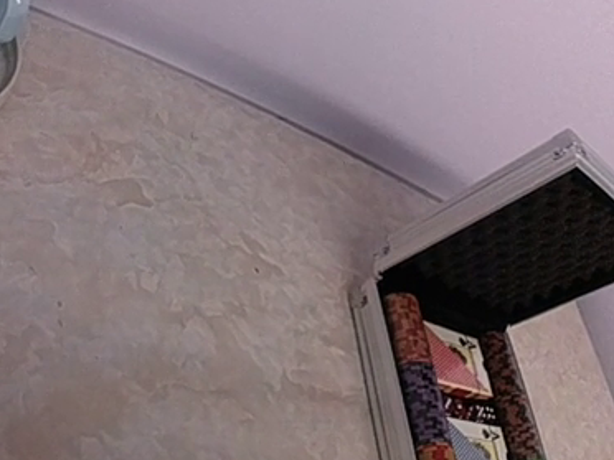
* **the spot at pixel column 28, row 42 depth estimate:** 45.6 cm
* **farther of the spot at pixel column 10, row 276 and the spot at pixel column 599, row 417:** the spot at pixel column 599, row 417
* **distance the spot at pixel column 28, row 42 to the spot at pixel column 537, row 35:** 53.9 cm
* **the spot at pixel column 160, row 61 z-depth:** 59.4 cm
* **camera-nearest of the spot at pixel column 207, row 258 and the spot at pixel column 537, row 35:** the spot at pixel column 207, row 258
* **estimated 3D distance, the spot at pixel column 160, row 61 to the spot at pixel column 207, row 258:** 26.9 cm
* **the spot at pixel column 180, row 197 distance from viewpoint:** 45.9 cm
